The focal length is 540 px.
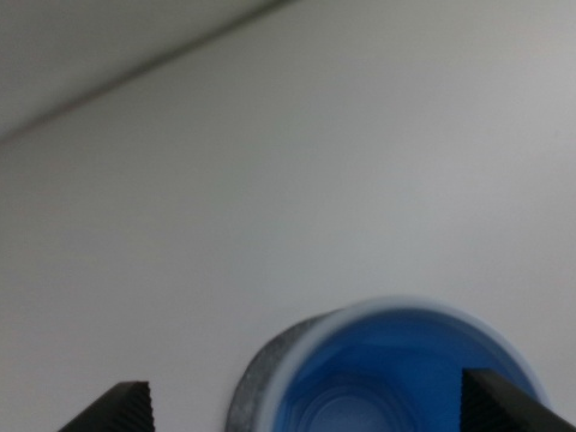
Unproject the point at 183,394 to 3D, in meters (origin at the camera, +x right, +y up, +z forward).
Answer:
(-0.038, -0.065, 0.201)

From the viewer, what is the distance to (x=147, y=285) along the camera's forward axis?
0.21 m

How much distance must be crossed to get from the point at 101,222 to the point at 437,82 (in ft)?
0.51

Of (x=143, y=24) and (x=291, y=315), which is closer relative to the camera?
(x=291, y=315)

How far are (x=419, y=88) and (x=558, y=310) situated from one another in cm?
11.2

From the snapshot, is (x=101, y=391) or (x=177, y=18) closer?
(x=101, y=391)

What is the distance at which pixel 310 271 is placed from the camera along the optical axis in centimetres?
21.4

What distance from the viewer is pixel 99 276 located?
0.688 feet

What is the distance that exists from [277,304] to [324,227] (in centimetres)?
3.6

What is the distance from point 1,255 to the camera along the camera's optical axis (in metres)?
0.21

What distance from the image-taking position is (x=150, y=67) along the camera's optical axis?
0.763 feet

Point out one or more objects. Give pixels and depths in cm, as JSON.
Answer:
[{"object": "mat", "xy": [250, 390], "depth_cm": 20.2}, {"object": "cup", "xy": [403, 372], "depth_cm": 21.0}]

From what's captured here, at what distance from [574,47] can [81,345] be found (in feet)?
0.83

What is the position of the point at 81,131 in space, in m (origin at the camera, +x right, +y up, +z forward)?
(-0.082, 0.034, 0.222)

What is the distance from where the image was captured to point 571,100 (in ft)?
0.82

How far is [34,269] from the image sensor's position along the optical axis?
0.686 feet

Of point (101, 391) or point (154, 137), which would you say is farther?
point (154, 137)

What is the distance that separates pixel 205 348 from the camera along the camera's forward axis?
205mm
